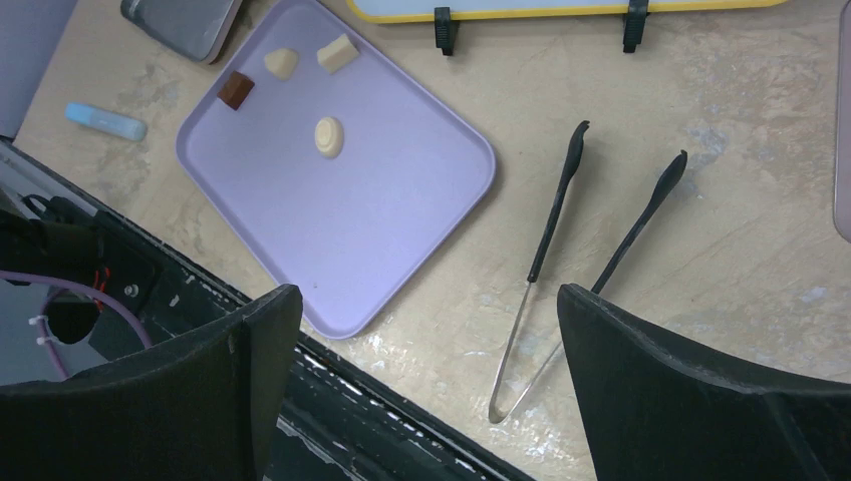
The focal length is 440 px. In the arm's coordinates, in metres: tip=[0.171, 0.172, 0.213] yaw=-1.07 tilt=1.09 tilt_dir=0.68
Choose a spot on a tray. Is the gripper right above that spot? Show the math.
Tray: pixel (344, 219)
Where the gripper would land: (518, 305)
Offset right in the picture ≈ -0.155 m
Offset up in the picture ≈ 0.080 m
Picture right, in the arm's axes = (cos(yaw), sin(yaw)) = (cos(-1.07), sin(-1.07)) = (0.480, -0.877)
Picture up, in the arm's axes = (-sin(yaw), cos(yaw)) = (0.877, 0.480)
Move = offset right * picture right + offset up * picture up = -0.155 * (0.480, -0.877) + 0.080 * (0.877, 0.480) = (-0.004, 0.174) m
Goal = tip + move = (0.171, 0.172) + (-0.004, 0.174) = (0.167, 0.346) m
Length of the move = sqrt((-0.004)^2 + 0.174^2) = 0.174 m
Lined up (within 0.02 m)? 0.174 >= 0.02, so no
